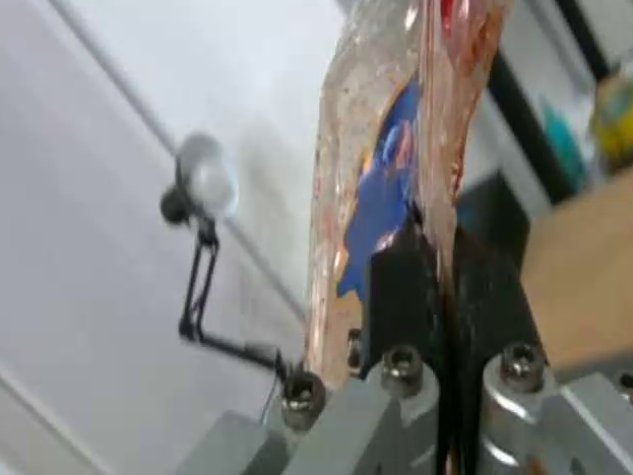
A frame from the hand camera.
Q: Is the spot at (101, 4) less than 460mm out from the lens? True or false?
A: false
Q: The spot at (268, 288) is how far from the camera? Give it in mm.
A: The camera is 1233mm from the spot at (268, 288).
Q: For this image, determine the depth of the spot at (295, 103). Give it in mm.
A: 943mm or so.
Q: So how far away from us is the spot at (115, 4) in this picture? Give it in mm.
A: Close to 1037mm.
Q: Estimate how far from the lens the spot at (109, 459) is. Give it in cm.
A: Approximately 128.1cm.
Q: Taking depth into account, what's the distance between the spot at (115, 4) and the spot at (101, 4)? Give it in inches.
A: About 1.6in.
